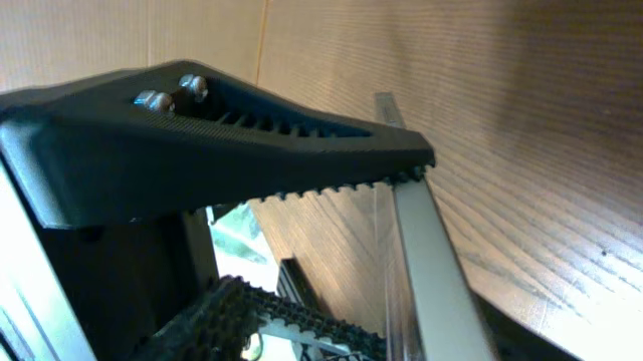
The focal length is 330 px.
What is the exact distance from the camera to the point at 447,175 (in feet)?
0.769

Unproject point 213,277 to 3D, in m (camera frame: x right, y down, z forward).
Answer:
(-0.042, 0.040, 0.131)

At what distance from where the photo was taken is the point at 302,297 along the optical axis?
43.6 centimetres

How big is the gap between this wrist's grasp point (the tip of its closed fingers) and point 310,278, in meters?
0.369

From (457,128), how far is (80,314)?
8.91 inches

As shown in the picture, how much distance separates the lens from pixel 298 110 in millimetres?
82

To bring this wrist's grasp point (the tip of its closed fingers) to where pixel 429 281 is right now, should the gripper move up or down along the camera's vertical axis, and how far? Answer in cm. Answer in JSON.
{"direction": "up", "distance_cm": 1.7}

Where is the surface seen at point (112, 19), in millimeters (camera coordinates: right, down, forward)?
(-372, -288, 581)

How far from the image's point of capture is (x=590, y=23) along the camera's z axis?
6.14 inches

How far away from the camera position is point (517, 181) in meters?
0.187

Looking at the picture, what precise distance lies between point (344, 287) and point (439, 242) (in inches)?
12.86

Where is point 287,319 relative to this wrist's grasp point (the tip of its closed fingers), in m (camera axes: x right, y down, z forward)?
(-0.012, 0.020, 0.031)

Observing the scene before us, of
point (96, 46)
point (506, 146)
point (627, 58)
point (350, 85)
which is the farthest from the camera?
point (96, 46)

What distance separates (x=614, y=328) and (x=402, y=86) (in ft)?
0.686

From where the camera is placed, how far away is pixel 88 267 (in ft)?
0.221

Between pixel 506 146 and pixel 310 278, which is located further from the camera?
pixel 310 278

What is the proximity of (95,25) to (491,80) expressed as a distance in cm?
66.4

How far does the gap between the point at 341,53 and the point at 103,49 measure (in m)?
0.483

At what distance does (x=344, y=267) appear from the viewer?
0.368m

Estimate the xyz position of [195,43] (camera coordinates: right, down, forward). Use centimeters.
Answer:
(-24.6, -27.1, 64.7)

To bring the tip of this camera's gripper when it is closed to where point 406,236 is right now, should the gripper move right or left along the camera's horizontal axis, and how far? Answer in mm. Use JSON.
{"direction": "right", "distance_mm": 17}

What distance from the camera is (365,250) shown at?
33.0 cm

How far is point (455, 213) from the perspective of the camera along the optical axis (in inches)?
8.95

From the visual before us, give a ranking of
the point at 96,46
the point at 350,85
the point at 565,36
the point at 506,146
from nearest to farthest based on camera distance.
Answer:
the point at 565,36 < the point at 506,146 < the point at 350,85 < the point at 96,46

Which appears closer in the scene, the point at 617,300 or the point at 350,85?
the point at 617,300

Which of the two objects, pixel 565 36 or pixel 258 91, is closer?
pixel 258 91

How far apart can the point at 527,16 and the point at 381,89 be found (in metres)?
0.139
